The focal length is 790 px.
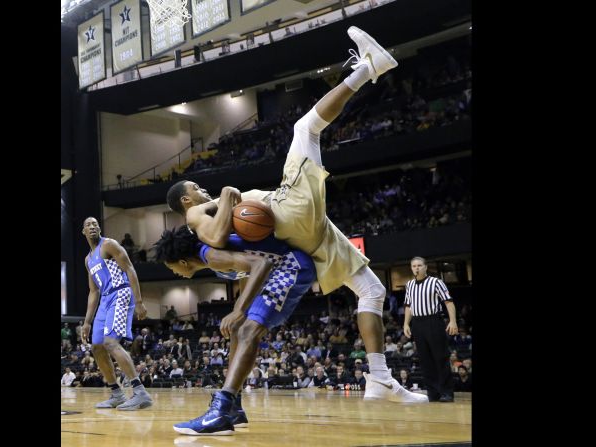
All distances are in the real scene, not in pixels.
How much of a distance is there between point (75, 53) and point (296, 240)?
20938mm

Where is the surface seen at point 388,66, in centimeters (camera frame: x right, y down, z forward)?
(49, -85, 432)

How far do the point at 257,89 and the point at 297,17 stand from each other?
19.8 ft

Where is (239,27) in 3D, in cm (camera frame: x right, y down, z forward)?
(-141, -472, 1897)

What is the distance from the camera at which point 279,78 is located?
22.1 m

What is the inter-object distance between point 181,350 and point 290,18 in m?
8.90

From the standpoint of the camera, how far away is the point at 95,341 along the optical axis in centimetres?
663

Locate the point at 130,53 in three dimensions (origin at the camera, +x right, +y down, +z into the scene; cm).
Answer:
(-249, -253, 1168)

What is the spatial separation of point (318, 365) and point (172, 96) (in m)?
12.5

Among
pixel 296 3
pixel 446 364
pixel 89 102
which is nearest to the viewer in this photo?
pixel 446 364

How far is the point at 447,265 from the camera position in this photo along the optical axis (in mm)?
20955

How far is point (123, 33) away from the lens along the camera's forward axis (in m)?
11.7

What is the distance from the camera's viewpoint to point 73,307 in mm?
23623

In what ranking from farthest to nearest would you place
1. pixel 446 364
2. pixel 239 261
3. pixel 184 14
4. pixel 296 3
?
pixel 296 3, pixel 184 14, pixel 446 364, pixel 239 261

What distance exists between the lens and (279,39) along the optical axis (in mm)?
20122

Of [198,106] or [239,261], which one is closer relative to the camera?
[239,261]

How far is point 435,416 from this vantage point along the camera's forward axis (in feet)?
17.1

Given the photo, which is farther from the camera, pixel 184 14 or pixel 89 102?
pixel 89 102

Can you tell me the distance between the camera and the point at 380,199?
20696 millimetres

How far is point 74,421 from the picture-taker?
515cm

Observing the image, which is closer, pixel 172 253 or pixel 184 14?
pixel 172 253

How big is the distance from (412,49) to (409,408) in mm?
17451

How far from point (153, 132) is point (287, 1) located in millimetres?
11100
